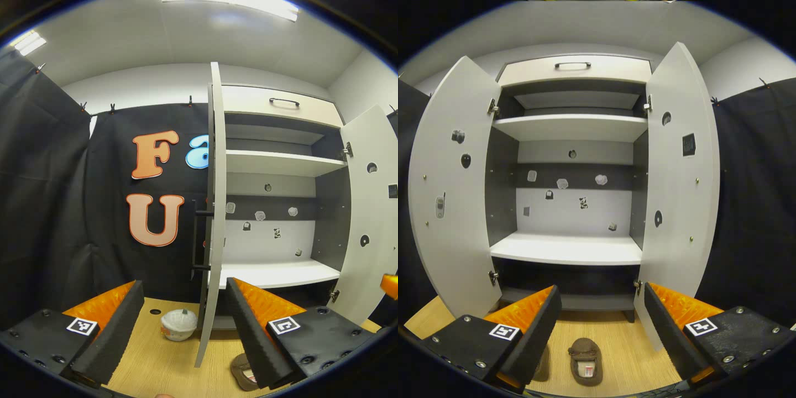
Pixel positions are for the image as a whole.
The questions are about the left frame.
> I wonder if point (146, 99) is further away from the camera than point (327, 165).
yes
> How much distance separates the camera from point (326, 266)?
It's roughly 57.3 centimetres from the lens.
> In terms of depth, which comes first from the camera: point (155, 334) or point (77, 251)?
That's point (155, 334).
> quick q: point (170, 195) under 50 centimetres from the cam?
no
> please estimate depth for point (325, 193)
Approximately 69.9 centimetres.
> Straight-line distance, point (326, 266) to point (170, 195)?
About 84.9 centimetres, straight-line.
